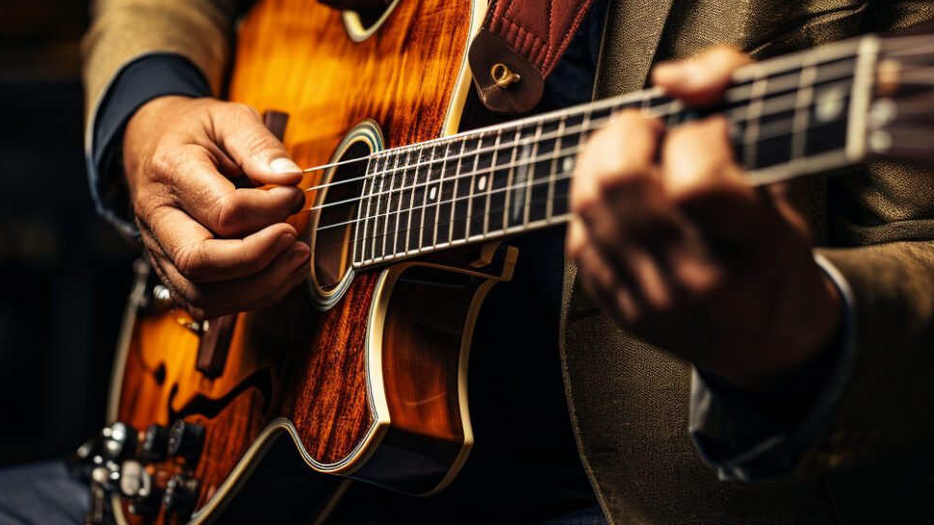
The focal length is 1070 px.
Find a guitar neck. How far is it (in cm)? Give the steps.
Position in the image: (549, 148)
Endpoints: (356, 219), (868, 89)
Size in pixels = sqrt((868 - 356)^2 + (219 - 89)^2) = 528 px
Physical size ≈ 35.8 cm
Depth = focal length * physical size / size in pixels = 1070 * 35.8 / 528 = 72.5 cm
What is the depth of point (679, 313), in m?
0.644
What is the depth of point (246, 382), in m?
1.039
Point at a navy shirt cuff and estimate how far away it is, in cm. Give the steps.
Position in the image: (771, 419)
Endpoints: (709, 463), (856, 332)
Size in pixels = sqrt((856 - 709)^2 + (463 - 332)^2) = 197 px
Physical size ≈ 13.0 cm
Depth = focal length * physical size / size in pixels = 1070 * 13.0 / 197 = 70.6 cm
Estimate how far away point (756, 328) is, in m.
0.645
